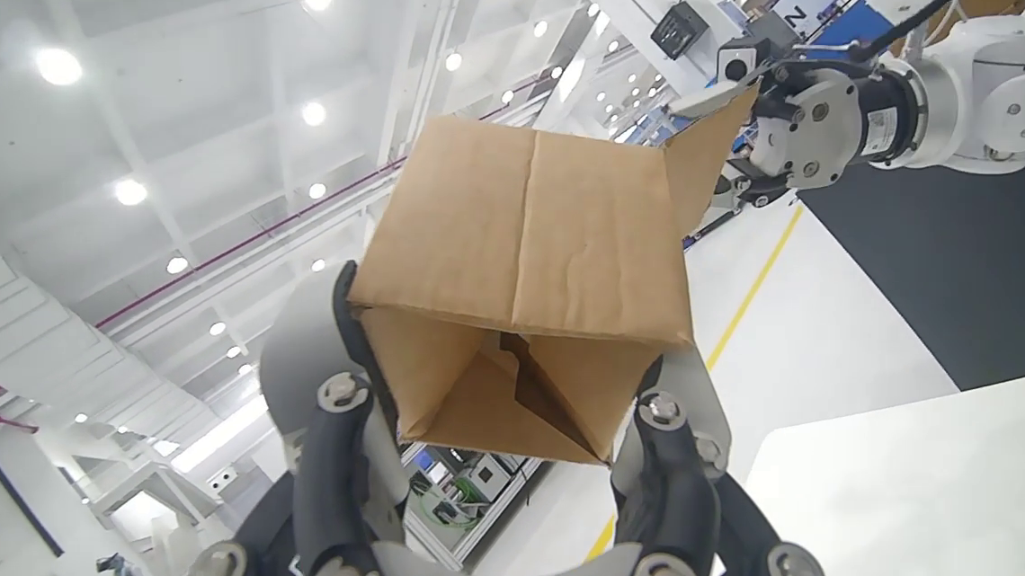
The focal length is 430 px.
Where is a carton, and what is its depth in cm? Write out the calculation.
Position in the image: (526, 244)
Edge pixels: (382, 216), (688, 292)
Apparent size = √((688 − 382)² + (292 − 216)²) = 315 px
Physical size ≈ 8.4 cm
Distance from the camera = focal length × physical size / apparent size = 430 × 8.4 / 315 = 11.5 cm
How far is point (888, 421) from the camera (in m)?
0.468
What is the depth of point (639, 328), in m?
0.104
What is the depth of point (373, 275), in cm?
10.6
